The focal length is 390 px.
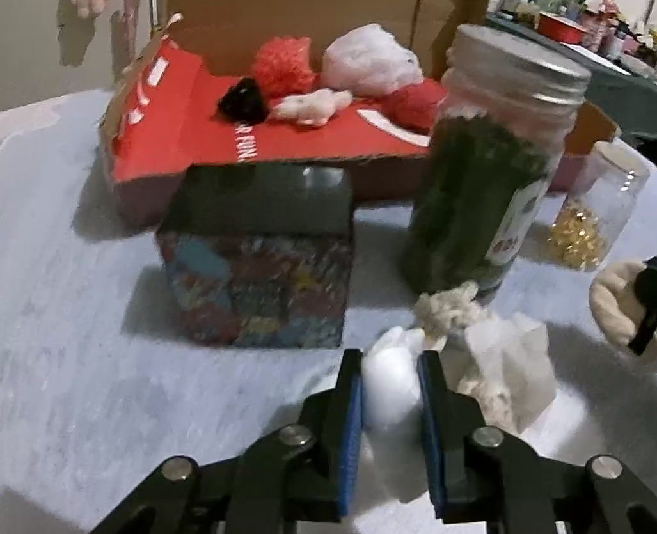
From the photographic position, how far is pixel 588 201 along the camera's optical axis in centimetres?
19.5

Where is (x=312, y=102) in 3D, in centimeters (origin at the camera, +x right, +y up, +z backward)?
(-1.6, 13.1, -29.4)

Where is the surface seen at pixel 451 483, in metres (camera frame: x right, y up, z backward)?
(0.022, -0.041, -0.064)

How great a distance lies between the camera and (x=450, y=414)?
0.08 metres

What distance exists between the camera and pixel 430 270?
0.18 metres

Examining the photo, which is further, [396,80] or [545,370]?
[396,80]

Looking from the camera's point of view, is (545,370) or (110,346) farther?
(110,346)

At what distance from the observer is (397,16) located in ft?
1.25

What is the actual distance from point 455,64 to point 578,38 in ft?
4.16

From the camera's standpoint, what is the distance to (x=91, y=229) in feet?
0.69

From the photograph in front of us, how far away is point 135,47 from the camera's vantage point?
3.245ft

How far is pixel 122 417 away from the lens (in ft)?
0.45

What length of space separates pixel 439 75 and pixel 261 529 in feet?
1.66

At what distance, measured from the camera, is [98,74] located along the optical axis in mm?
1022

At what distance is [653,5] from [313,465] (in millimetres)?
2364

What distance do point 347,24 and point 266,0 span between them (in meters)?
0.10

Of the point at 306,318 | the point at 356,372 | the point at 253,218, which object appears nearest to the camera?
the point at 356,372
